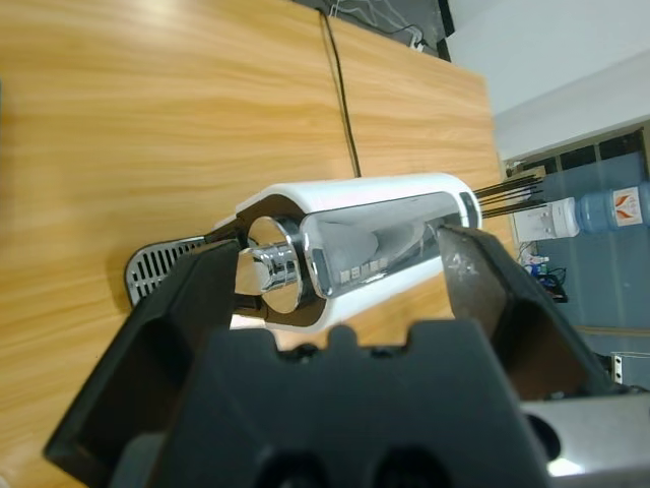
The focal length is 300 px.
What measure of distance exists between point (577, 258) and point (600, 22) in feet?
5.184

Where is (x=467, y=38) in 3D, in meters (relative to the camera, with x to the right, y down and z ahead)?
(1.026, -1.701, 2.253)

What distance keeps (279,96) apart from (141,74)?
0.167 meters

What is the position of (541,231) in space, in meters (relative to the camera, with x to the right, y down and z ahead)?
(1.455, -0.224, 2.083)

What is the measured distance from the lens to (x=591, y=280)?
2313 mm

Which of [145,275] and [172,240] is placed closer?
[145,275]

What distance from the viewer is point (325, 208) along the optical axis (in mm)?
175

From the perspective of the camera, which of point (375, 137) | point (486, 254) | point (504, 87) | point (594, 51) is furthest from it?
point (504, 87)

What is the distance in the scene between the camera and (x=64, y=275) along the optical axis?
0.841 feet

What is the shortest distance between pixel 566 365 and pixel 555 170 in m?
2.824

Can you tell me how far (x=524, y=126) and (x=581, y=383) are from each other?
2.647 metres

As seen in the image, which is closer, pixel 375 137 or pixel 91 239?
pixel 91 239

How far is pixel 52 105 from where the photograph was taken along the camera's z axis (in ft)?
0.849

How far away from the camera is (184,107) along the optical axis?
1.089 ft

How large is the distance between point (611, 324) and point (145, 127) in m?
3.110

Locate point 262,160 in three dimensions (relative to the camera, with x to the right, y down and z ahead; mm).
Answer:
(-89, -133, 388)

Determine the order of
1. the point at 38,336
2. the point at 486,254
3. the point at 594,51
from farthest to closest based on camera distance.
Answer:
the point at 594,51 → the point at 38,336 → the point at 486,254

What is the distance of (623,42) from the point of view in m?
1.680

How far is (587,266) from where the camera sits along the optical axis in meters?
2.313

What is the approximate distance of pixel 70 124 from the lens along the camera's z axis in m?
0.266

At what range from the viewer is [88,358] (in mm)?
263

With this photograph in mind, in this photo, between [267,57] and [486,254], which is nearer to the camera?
[486,254]

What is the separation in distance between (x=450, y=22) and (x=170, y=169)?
113.35 inches
